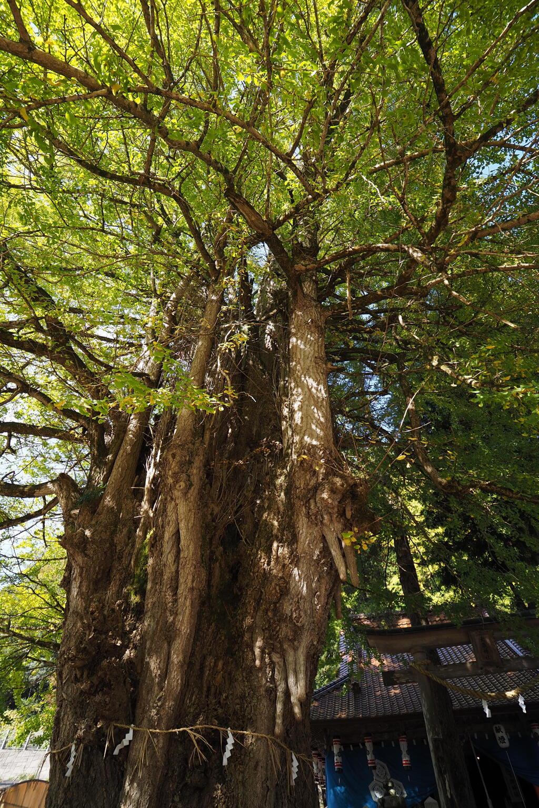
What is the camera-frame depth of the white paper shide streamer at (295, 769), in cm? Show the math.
Edges: (293, 752), (293, 785)
Physical size across the line of sight: about 22.6 cm
Apparent size = 785 - 752 = 33 px
Focal length: about 440 px
Depth = focal length * physical size / apparent size = 440 * 22.6 / 33 = 301.3 cm
